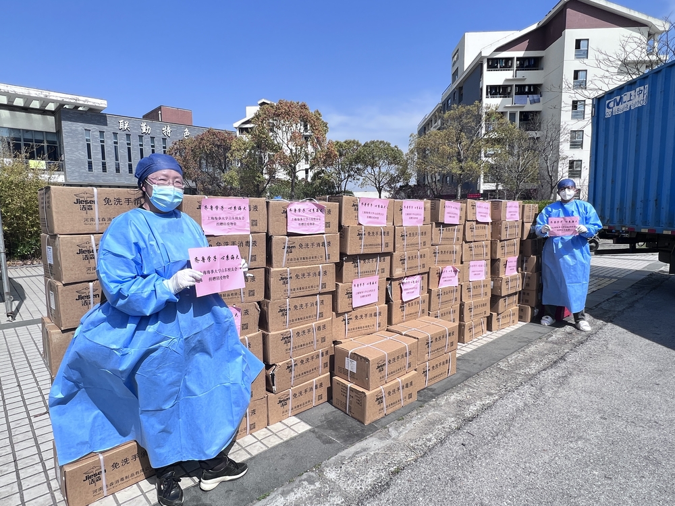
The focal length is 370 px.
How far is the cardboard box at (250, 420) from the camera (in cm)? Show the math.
Opposite edges: (265, 397), (237, 439)
Physical span ~ 42.3 cm
Span in pixels = sqrt((265 - 237)**2 + (439 - 397)**2) = 50 px
Distance from the camera = focal length * physical span / span in pixels = 370 * 42.3 / 50 = 313.0 cm
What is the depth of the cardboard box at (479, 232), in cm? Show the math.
Opposite edges: (463, 231), (491, 231)
Physical span ~ 39.6 cm
Span in pixels = 491 - 463 = 28 px
Distance from the camera = focal length * physical span / span in pixels = 370 * 39.6 / 28 = 523.3 cm
